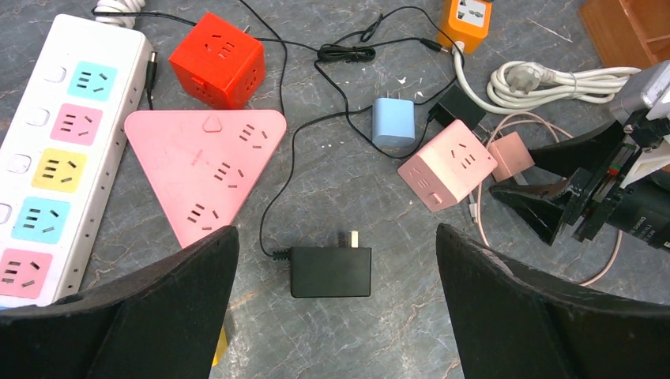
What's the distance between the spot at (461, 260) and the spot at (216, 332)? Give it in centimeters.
9 centimeters
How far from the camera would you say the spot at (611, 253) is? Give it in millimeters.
387 millimeters
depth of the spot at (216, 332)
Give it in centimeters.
12 centimeters
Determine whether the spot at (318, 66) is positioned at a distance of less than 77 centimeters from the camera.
yep
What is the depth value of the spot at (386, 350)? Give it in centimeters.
32 centimeters
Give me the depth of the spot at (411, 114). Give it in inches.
14 inches
